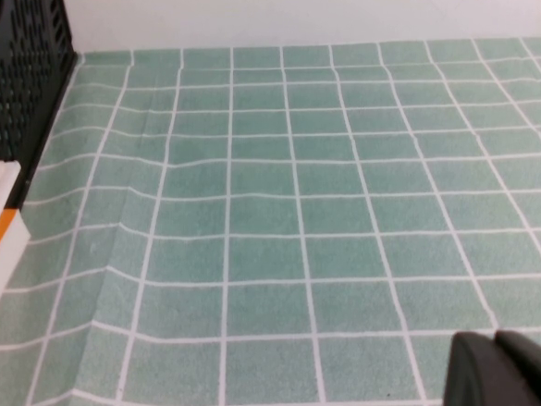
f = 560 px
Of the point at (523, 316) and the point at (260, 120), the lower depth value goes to the point at (523, 316).
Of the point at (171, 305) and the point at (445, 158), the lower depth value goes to the point at (171, 305).
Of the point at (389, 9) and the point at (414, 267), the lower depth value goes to the point at (414, 267).
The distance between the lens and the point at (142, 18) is twenty-one inches.
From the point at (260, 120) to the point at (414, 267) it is seven inches.
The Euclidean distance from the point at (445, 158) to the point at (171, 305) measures nine inches.
